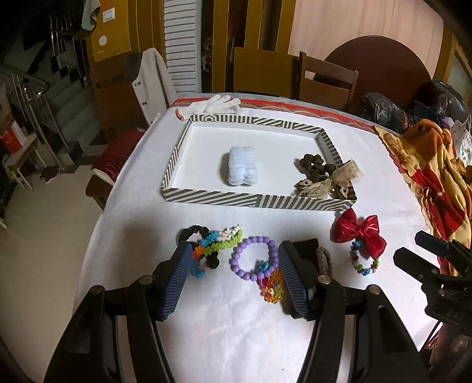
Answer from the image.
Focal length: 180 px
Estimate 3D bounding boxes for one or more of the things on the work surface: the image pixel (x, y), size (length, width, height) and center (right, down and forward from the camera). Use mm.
1. purple beaded bracelet: [273, 262], [67, 61, 19], [26, 88, 231] mm
2. red satin bow: [347, 228], [112, 74, 24], [215, 74, 253] mm
3. striped white tray: [171, 192], [352, 245, 33], [54, -72, 348] mm

